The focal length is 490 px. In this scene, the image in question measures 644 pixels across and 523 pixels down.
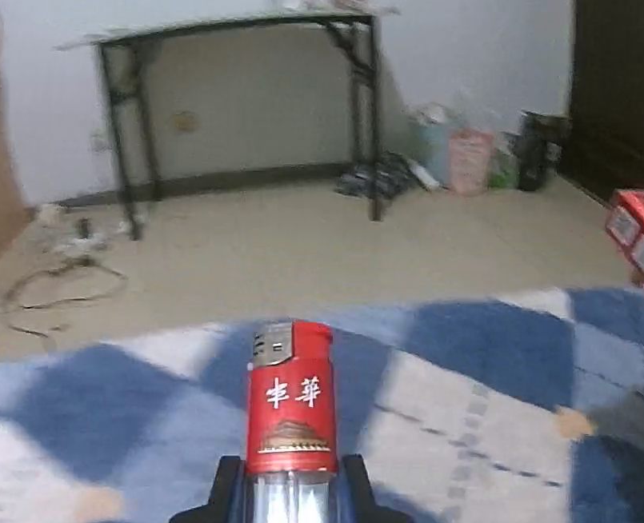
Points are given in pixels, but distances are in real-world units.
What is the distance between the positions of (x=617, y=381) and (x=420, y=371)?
0.15 meters

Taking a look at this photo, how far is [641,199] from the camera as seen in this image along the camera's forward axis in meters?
0.19

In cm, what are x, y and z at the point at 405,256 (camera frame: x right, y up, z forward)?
(25.3, 2.0, 149.2)

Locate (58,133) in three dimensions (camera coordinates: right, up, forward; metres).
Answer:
(-1.065, 0.574, 1.783)

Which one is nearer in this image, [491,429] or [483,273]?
[491,429]

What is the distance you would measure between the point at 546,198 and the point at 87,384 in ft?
6.61

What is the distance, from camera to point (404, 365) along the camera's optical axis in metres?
0.32

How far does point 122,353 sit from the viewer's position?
342 millimetres

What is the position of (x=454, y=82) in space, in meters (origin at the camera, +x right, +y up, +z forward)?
(0.576, 0.791, 1.991)

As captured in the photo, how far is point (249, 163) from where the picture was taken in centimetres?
201.7

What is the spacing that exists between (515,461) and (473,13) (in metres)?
2.06

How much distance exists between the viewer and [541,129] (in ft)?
6.60

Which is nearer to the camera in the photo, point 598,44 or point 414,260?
point 414,260

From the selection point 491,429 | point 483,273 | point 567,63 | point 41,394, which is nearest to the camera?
point 491,429

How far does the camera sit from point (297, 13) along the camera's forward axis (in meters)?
1.29

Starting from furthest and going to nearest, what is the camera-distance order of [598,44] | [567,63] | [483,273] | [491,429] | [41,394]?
[567,63], [598,44], [483,273], [41,394], [491,429]

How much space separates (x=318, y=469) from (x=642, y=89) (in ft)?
6.89

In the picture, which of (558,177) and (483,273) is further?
(558,177)

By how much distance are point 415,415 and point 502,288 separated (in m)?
1.15

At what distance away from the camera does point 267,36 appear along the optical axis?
1.78 metres

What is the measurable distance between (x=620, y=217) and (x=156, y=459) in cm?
28.1

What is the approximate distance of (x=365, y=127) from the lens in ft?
6.63

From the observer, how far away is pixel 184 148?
1.93 metres
